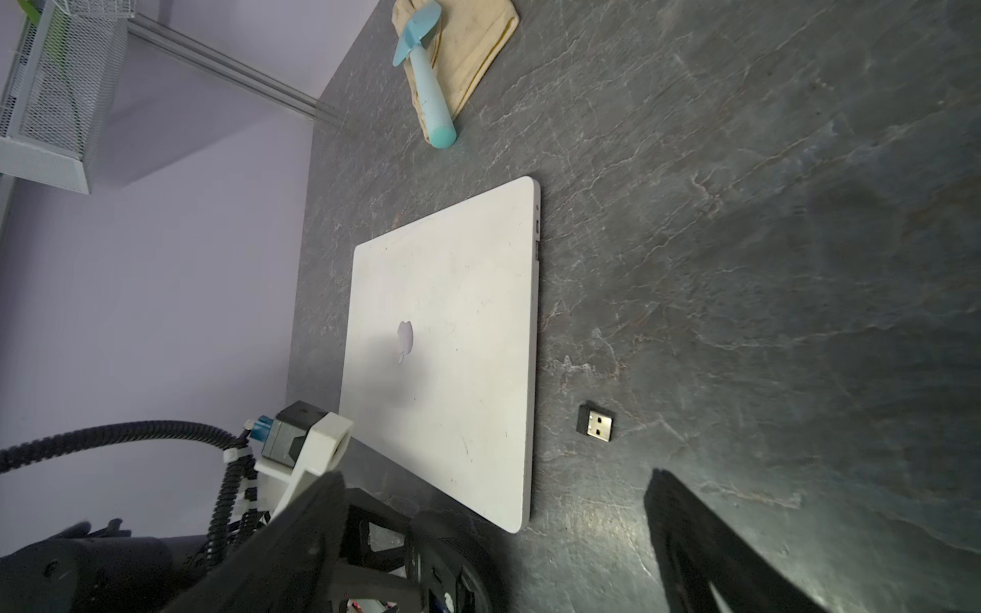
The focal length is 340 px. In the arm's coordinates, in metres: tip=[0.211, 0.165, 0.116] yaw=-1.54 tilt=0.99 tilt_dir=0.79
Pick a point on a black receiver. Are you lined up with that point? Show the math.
Black receiver: at (595, 422)
Where the gripper would land if it went straight down: (654, 442)
Error right in the image ≈ -0.029 m
Error up in the image ≈ 0.006 m
Image right, in the arm's axes = (cos(yaw), sin(yaw)) = (cos(-1.54), sin(-1.54)) = (0.031, -1.000)
Image up, in the arm's axes = (-sin(yaw), cos(yaw)) = (1.000, 0.031)
Move = error right × image right + error up × image up = -0.029 × (0.031, -1.000) + 0.006 × (1.000, 0.031) = (0.005, 0.029) m
Target = tip + move = (0.211, 0.165) + (0.005, 0.029) = (0.216, 0.194) m
Length of the move = √(0.005² + 0.029²) = 0.029 m
Lined up (within 0.02 m)? 0.029 ≥ 0.02, so no
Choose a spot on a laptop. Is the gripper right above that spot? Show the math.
Laptop: at (440, 340)
Where the gripper would land if it went straight down: (654, 442)
Error right in the image ≈ -0.162 m
Error up in the image ≈ 0.053 m
Image right, in the arm's axes = (cos(yaw), sin(yaw)) = (cos(-1.54), sin(-1.54)) = (0.031, -1.000)
Image up, in the arm's axes = (-sin(yaw), cos(yaw)) = (1.000, 0.031)
Move = error right × image right + error up × image up = -0.162 × (0.031, -1.000) + 0.053 × (1.000, 0.031) = (0.048, 0.164) m
Target = tip + move = (0.211, 0.165) + (0.048, 0.164) = (0.259, 0.329) m
Length of the move = √(0.048² + 0.164²) = 0.171 m
Lined up (within 0.02 m)? 0.171 ≥ 0.02, so no
